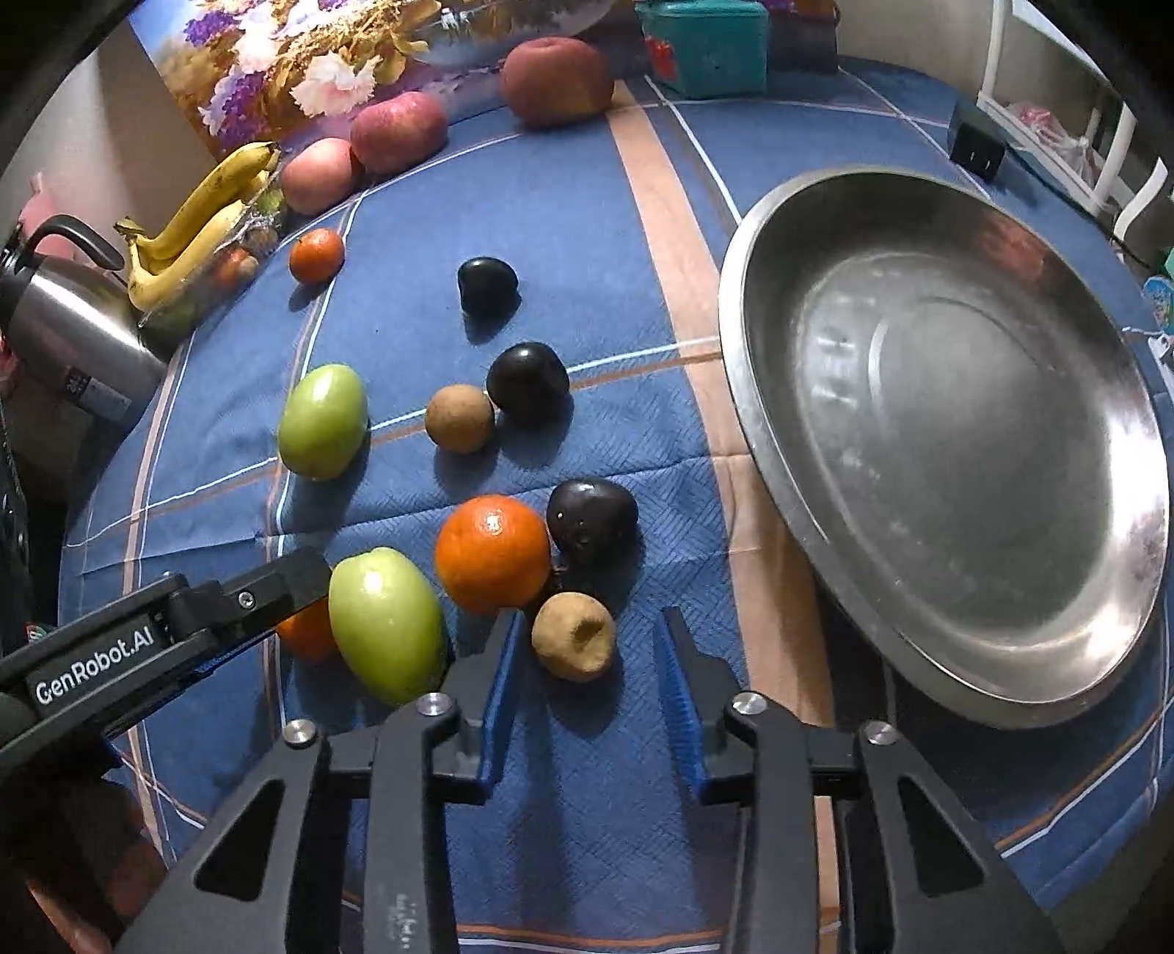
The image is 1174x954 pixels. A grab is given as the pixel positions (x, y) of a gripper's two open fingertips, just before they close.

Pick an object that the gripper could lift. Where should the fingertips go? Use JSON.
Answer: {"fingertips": [[305, 507], [372, 359]]}

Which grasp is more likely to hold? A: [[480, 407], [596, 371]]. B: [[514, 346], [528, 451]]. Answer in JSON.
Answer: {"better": "B", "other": "finger_hits_object"}

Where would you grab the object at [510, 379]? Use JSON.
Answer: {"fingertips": [[484, 367], [519, 456]]}

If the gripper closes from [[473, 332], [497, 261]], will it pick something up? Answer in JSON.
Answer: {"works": true}

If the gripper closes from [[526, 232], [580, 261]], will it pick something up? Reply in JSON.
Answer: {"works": false, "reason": "misses"}

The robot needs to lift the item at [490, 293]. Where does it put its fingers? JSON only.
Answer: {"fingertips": [[458, 334], [518, 256]]}

